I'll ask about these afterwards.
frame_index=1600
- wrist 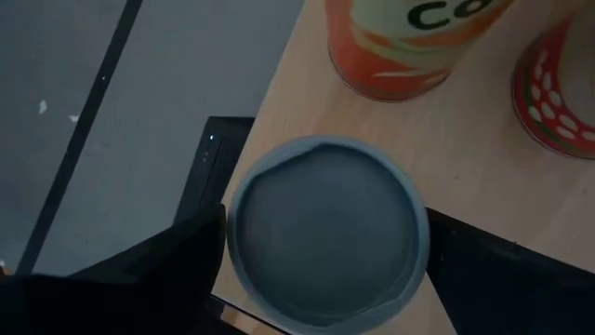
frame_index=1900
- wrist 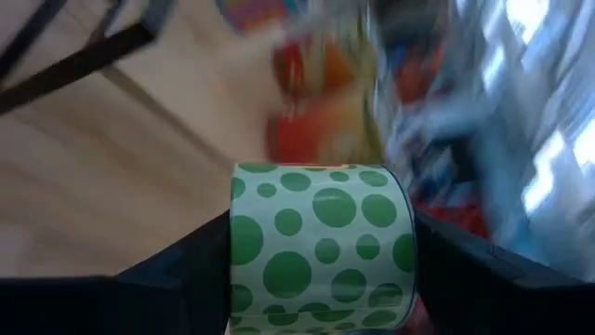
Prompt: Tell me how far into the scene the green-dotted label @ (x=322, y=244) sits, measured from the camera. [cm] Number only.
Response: 8.2

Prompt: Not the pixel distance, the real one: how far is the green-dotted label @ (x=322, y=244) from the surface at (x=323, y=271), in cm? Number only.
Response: 0.7

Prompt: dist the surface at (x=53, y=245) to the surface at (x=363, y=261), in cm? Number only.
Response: 26.9

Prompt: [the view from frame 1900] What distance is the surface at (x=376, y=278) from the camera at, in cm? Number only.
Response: 8.3

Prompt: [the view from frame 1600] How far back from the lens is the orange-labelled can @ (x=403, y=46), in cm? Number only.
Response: 10.2

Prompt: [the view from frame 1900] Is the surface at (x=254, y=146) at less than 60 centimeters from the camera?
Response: Yep

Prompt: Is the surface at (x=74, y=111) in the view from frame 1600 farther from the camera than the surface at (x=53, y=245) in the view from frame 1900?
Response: Yep

